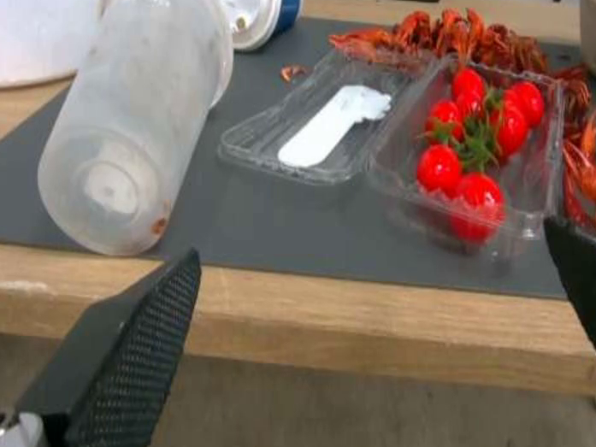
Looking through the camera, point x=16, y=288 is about 21 centimetres away.
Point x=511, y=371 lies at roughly 19 centimetres from the camera.
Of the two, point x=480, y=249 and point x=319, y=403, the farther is point x=319, y=403.
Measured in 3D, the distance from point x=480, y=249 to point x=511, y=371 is 5 centimetres.
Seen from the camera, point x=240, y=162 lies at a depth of 28 centimetres.
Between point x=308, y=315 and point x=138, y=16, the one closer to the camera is point x=308, y=315.
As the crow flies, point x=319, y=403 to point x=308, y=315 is 97 centimetres.
